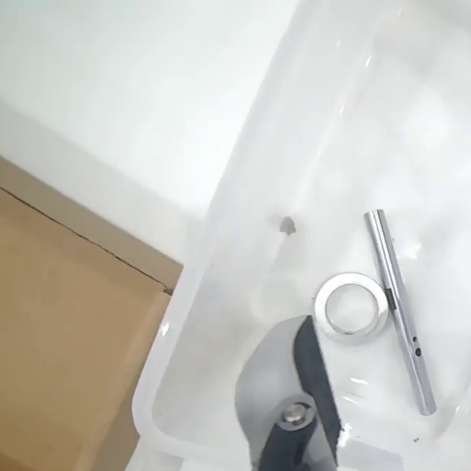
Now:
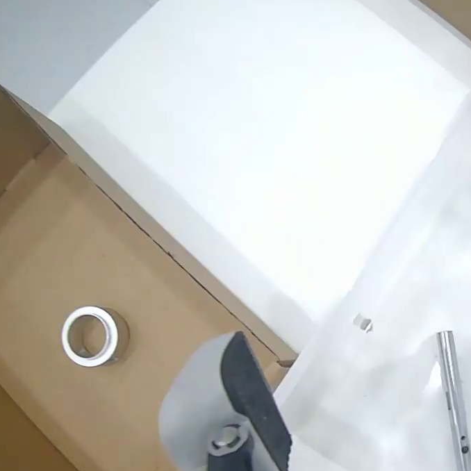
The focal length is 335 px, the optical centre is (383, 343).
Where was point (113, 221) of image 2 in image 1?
out of view
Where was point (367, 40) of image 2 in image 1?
out of view
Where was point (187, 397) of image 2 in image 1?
moved
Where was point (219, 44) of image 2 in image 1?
out of view
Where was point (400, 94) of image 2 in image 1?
out of view
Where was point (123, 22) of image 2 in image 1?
out of view
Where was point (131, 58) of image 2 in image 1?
out of view
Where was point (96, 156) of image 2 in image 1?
out of view
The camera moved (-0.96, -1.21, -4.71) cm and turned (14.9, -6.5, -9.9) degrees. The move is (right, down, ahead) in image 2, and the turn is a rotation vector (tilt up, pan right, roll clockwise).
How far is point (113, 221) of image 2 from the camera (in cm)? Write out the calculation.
Same point in image 1: out of view, so can't triangulate
Estimated depth ≈ 28.6 cm
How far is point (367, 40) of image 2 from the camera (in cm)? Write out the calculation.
Same point in image 1: out of view, so can't triangulate
Estimated depth ≈ 29.6 cm
